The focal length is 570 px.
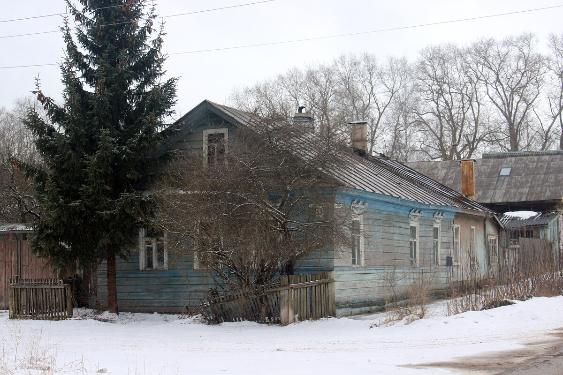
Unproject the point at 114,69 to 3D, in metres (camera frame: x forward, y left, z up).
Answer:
(13.98, 4.11, 2.91)

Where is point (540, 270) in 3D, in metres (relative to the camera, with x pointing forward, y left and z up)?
(15.16, -6.91, -2.21)

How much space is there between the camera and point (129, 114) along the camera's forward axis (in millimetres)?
14633

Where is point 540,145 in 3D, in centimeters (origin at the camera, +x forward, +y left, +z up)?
(4503, -2050, 336)

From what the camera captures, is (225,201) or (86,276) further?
(86,276)

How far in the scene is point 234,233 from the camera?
38.9 feet

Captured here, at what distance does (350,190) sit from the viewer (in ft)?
43.8

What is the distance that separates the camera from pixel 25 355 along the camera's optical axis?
848 cm

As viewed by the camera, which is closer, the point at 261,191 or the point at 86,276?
the point at 261,191

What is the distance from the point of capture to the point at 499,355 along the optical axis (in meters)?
8.52

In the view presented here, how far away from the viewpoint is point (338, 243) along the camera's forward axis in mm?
12203

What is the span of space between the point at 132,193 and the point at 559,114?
39740 millimetres

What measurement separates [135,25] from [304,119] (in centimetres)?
627

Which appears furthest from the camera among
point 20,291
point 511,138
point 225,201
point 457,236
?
point 511,138

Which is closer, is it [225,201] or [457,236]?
[225,201]

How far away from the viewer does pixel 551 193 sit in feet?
99.0

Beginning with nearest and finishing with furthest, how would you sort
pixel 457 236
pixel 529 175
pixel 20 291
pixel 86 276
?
pixel 20 291 < pixel 86 276 < pixel 457 236 < pixel 529 175

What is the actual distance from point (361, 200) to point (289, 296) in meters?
3.99

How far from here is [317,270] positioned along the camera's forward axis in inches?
547

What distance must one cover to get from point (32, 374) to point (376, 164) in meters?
15.4

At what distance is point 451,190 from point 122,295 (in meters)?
14.8

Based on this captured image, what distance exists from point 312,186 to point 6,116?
40.8m

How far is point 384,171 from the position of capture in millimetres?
19734
